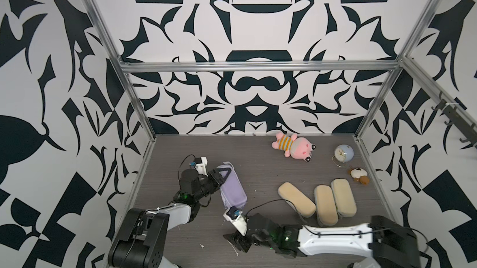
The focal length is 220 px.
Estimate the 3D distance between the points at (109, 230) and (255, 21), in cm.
101.4
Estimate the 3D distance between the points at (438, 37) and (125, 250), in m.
1.162
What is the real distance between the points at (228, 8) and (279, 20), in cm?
19.3
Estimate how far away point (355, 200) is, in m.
0.951
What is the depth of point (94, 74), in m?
0.781
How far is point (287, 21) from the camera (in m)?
0.823
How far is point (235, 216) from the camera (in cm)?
66.5
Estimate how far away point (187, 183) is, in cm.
69.2
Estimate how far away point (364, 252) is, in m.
0.460
